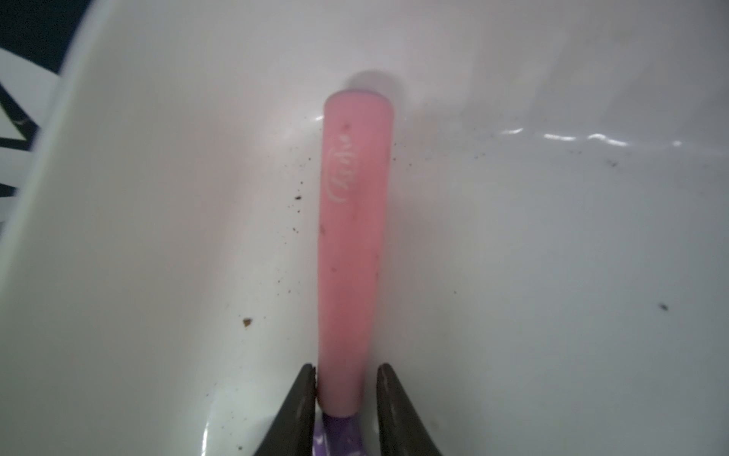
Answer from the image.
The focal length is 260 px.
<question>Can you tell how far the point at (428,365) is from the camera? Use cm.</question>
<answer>~9 cm</answer>
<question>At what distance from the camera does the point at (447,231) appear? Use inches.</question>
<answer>~4 in</answer>
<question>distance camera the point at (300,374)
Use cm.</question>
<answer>~9 cm</answer>
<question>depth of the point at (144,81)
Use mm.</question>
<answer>~68 mm</answer>
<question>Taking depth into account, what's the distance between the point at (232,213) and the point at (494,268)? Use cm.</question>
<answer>~10 cm</answer>
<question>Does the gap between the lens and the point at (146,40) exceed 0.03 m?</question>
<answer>Yes</answer>
